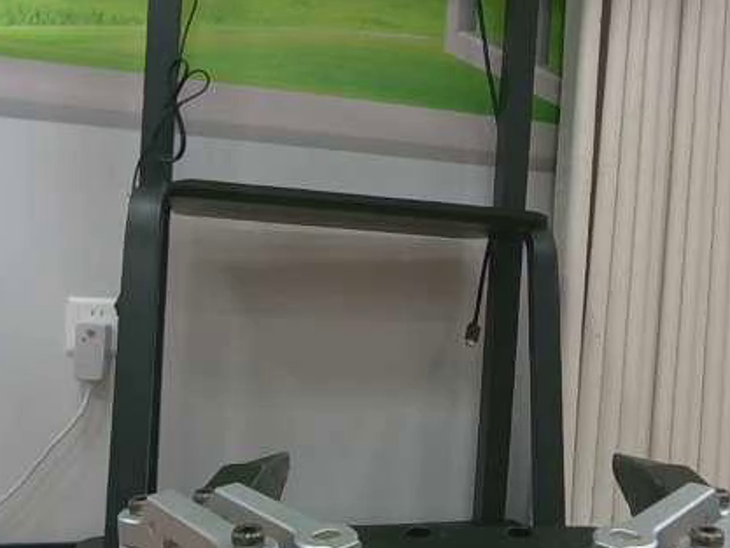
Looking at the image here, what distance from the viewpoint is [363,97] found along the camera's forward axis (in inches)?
34.90

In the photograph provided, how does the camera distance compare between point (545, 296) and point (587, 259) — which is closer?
point (545, 296)

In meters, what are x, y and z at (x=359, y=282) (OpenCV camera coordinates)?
(-0.005, 0.012, 0.897)

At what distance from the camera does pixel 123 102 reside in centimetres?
84.3

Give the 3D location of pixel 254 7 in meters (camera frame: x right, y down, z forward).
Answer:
(-0.150, -0.370, 0.860)

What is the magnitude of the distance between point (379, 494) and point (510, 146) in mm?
549

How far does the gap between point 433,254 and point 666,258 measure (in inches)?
13.32

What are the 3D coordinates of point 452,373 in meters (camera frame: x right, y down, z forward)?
(0.136, 0.152, 0.923)

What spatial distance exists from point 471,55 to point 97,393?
2.356ft

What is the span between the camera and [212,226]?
865 millimetres

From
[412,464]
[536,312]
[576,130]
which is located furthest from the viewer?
[412,464]

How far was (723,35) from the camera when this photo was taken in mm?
839

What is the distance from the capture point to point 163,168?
0.747 metres

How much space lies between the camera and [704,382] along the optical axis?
0.847 metres

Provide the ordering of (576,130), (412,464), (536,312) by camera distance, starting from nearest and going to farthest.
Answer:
1. (536,312)
2. (576,130)
3. (412,464)

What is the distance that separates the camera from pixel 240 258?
0.873 m

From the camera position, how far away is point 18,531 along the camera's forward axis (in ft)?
2.759

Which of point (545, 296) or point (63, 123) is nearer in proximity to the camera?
point (545, 296)

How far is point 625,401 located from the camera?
83.0 cm

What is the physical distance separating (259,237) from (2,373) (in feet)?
1.233

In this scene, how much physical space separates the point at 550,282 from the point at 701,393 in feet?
1.095

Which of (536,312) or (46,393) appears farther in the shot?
(46,393)

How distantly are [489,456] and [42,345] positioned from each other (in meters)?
0.621
